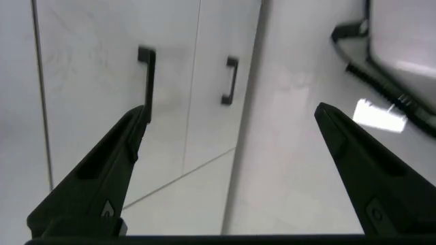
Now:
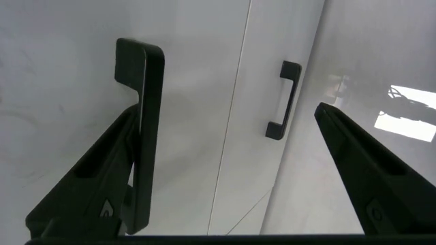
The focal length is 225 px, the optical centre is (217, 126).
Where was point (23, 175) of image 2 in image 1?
[112, 93]
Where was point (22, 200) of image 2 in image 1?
[111, 102]
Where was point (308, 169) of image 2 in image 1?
[265, 137]
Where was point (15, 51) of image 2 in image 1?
[114, 52]
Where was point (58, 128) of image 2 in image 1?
[122, 78]
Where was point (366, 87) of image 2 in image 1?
[297, 76]
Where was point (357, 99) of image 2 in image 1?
[292, 84]
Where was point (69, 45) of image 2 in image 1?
[127, 50]
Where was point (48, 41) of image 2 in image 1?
[122, 49]
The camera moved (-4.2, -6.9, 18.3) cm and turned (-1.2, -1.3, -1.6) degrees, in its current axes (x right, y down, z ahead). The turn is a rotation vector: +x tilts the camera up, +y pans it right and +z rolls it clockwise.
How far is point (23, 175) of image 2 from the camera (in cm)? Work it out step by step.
In image 1: (112, 93)
Lens distortion: small
Without the rotation = (112, 93) rotated by (1.2, 1.3, 1.6) degrees = (119, 86)
Parallax in x = 119 − 23 = 96 px
Pixels from centre = 119 − 217 = -98 px
Depth = (focal length × move right − pixels from centre × move ahead) ÷ parallax = (225 × (-4.2) − (-98) × 18.3) ÷ 96 = (-945 − (-1793.4)) ÷ 96 = 848.4 ÷ 96 = 8.8 cm
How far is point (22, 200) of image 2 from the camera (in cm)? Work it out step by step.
In image 1: (111, 102)
Lens distortion: small
Without the rotation = (111, 102) rotated by (1.2, 1.3, 1.6) degrees = (118, 95)
Parallax in y = 95 − 200 = -105 px
Pixels from centre = 95 − 126 = -31 px
Depth = (focal length × move down − pixels from centre × move ahead) ÷ parallax = (225 × (-6.9) − (-31) × 18.3) ÷ (-105) = (-1552.5 − (-567.3)) ÷ (-105) = -985.2 ÷ (-105) = 9.4 cm
